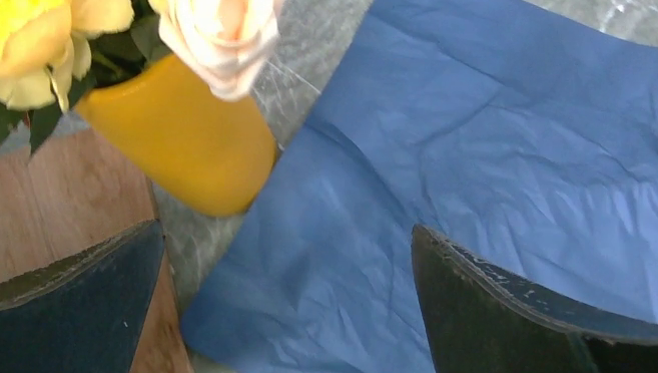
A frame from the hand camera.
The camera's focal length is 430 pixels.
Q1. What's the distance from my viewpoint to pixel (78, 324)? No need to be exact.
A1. 9 cm.

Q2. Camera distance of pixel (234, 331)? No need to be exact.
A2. 42 cm.

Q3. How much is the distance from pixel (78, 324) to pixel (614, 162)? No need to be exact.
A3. 52 cm.

